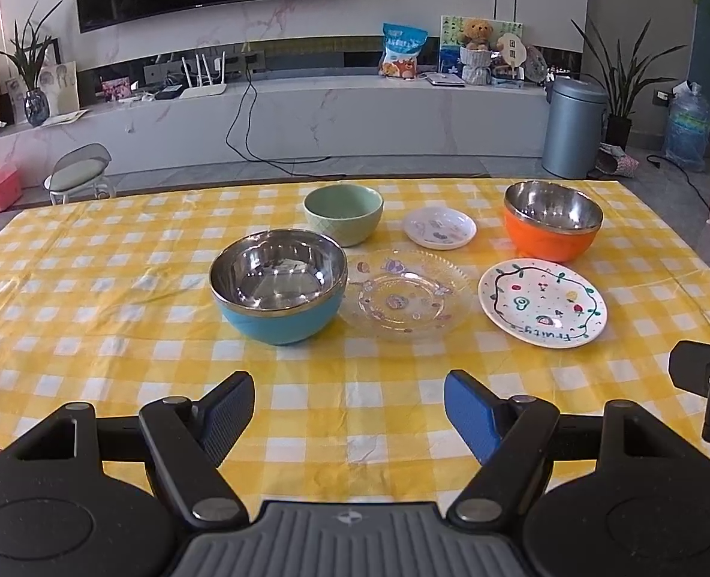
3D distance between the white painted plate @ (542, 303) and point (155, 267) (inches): 18.3
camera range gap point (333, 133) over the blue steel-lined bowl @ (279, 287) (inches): 53.0
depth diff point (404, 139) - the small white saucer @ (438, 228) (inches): 48.1
